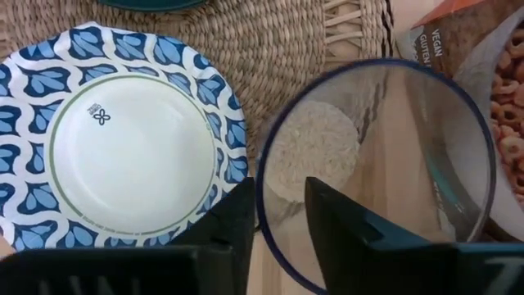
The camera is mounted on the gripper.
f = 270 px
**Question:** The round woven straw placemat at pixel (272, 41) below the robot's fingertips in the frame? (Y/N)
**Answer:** N.

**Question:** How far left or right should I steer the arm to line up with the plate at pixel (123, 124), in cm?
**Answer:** Probably 12.3 cm to the left.

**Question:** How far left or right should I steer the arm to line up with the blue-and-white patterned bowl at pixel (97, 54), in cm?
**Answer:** Probably 12.1 cm to the left.

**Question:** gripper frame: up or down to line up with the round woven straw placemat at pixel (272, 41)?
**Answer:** It's up in the gripper's frame.

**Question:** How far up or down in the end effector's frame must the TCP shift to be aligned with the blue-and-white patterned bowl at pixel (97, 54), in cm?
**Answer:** Go 5.3 cm up.

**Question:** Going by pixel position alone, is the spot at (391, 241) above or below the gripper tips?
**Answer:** The spot at (391, 241) appears below the gripper tips in the 2D image.

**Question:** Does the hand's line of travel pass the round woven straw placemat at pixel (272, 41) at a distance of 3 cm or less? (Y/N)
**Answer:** N

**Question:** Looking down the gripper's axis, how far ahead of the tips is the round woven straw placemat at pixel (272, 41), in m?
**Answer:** Around 0.143 m to go.

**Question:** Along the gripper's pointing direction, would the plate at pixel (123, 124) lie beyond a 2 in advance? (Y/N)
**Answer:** Y

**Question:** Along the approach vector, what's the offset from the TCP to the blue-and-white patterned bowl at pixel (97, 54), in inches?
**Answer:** 3.6 in along the approach axis.

